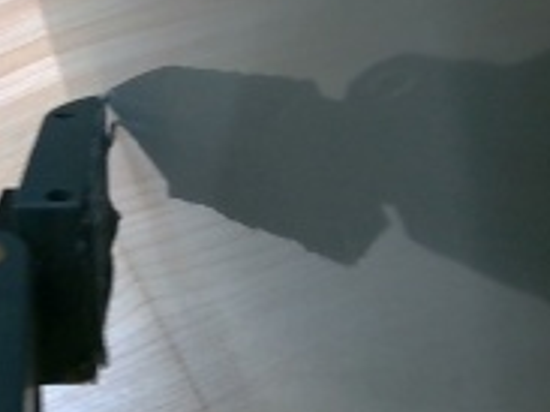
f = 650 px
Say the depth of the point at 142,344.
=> 0.175 metres
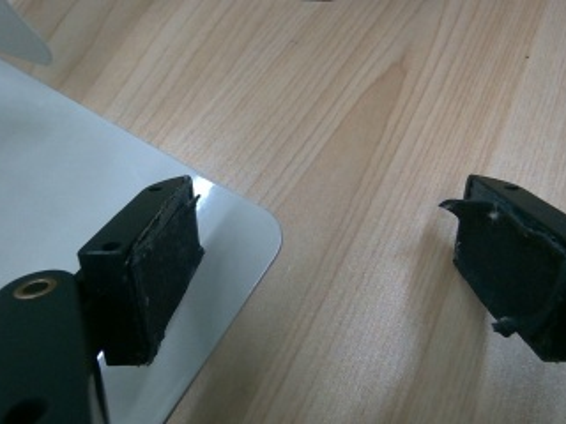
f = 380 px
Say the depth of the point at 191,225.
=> 0.092 metres
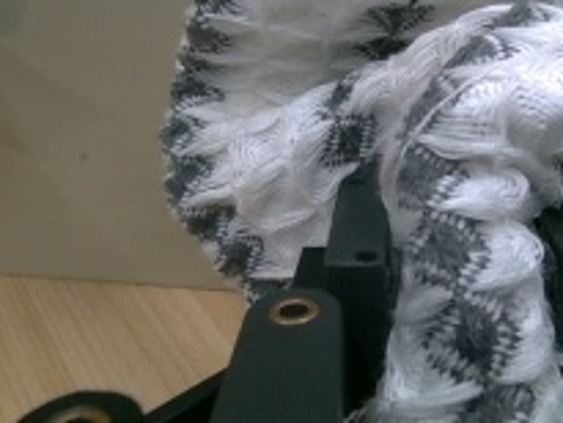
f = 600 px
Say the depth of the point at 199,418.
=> 0.073 metres
